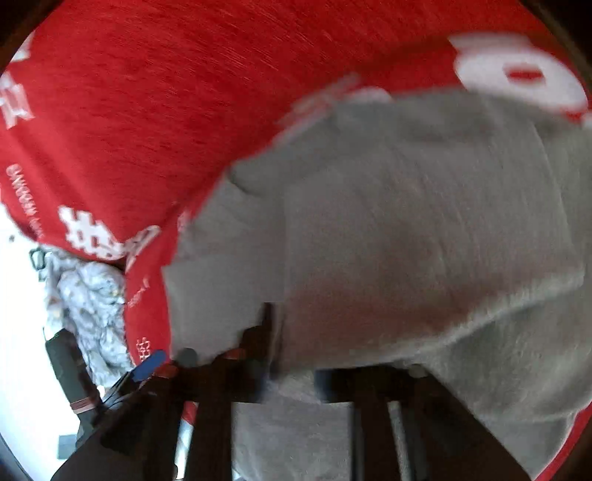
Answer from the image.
The surface at x=335, y=188 nearer to the lens than the surface at x=122, y=223?
yep

Tell me how much more distant the surface at x=218, y=119 is than the surface at x=142, y=94.
4.8 cm

Straight-line distance, the surface at x=122, y=223 to the surface at x=352, y=235?
37.9 cm

The surface at x=421, y=238 — depth?
11.4 cm

Can you measure the surface at x=218, y=119 to the surface at x=421, y=238?
17.0 cm

Depth to the surface at x=352, y=235, please.
13.7 cm

how far away is the surface at x=249, y=99 from the surface at x=142, y=94
8.3 cm

